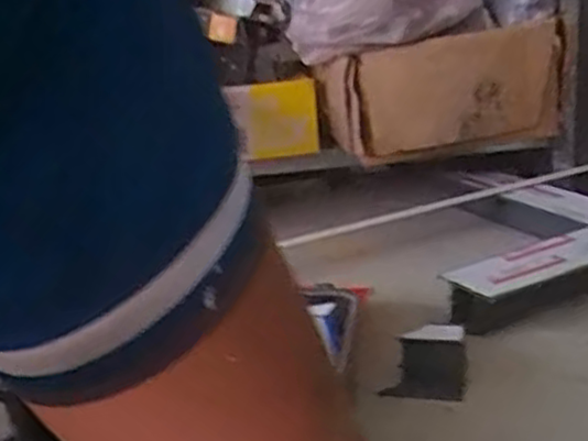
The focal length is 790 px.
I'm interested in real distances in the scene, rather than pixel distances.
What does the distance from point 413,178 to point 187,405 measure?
1209 mm

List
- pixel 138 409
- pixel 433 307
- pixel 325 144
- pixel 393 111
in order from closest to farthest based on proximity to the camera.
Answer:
1. pixel 138 409
2. pixel 433 307
3. pixel 393 111
4. pixel 325 144

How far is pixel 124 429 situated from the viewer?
0.233 m

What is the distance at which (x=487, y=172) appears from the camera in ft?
4.312

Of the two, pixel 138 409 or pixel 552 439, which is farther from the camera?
pixel 552 439

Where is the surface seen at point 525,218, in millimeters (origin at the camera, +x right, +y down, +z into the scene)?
(344, -3, 1196)

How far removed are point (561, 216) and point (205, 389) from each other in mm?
993

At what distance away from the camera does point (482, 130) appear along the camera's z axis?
3.980 feet

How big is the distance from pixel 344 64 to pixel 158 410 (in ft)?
3.078

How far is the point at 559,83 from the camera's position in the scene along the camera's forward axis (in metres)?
1.127

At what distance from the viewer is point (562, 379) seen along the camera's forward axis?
0.819 meters

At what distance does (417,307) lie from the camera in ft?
3.372

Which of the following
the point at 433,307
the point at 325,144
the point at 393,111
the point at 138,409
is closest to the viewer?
the point at 138,409

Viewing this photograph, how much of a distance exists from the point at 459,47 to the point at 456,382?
517mm

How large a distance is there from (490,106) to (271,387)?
98.7 centimetres

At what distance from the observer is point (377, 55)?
1.065 m

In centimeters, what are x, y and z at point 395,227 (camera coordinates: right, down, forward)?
(15.6, 1.0, 122.6)

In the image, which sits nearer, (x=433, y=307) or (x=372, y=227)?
(x=433, y=307)

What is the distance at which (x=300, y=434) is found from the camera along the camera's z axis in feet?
0.751

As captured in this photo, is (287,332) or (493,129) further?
(493,129)

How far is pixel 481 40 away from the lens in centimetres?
109.4

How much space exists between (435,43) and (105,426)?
948 millimetres

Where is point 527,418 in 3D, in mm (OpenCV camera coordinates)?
(225, 191, 774)
